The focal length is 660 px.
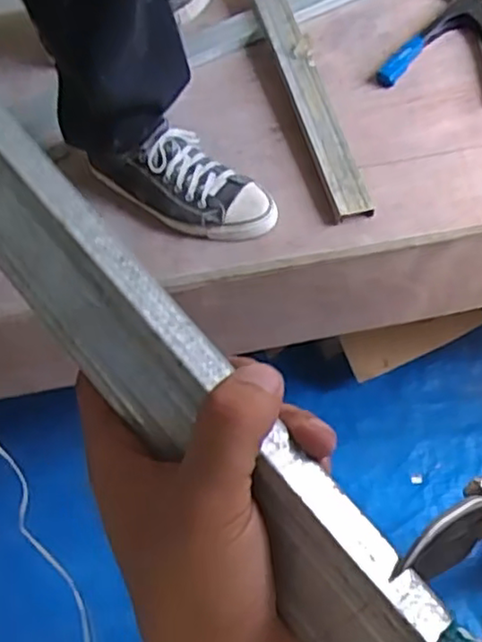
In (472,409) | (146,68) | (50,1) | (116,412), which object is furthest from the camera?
(472,409)

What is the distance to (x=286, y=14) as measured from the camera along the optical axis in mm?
1069

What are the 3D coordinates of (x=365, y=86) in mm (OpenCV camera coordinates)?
(193, -351, 1028)

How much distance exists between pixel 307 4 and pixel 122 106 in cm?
44.2

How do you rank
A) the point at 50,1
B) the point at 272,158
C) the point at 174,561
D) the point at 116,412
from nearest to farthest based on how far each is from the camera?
the point at 174,561 < the point at 116,412 < the point at 50,1 < the point at 272,158

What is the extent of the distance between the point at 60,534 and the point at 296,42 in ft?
2.969

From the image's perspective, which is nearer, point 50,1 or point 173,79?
point 50,1

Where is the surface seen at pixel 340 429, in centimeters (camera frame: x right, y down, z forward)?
(23.1, 24.8, 146.7)

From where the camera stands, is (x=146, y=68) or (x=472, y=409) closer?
(x=146, y=68)

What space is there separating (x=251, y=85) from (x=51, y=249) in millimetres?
898

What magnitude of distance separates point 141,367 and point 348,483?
1.257 metres

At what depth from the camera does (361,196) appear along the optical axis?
35.70 inches

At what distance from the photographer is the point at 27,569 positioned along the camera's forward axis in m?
1.408

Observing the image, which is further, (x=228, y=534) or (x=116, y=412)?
(x=116, y=412)

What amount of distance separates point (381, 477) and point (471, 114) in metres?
0.785

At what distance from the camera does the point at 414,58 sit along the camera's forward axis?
3.354ft

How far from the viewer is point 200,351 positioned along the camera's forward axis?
0.227m

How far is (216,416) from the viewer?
194 mm

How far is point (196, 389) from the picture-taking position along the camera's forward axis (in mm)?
219

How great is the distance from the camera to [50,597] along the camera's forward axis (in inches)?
54.13

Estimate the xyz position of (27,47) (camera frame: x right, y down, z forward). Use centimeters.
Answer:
(-37.4, -48.4, 127.9)

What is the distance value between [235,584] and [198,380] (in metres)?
0.065

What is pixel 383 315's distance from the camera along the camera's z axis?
1046 millimetres
